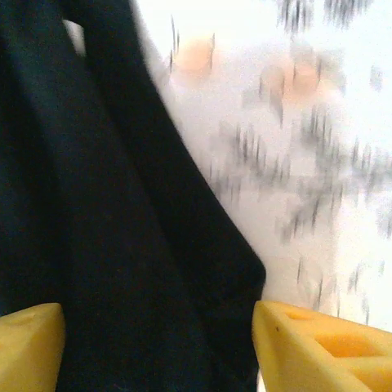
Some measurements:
What is the depth gap between the gripper fingertips and the black fabric @ (15,162), along the approach direction only? Tell me briefly.
=> About 1.8 centimeters, forward only.
The black fabric @ (15,162) sits on which side of the fingers, left or right? Answer in a sentence.
=> The answer is left.
Is it an upward or downward move in the gripper's image to point at the black fabric @ (15,162)? Tell me briefly.
=> Up, toward the black fabric @ (15,162).
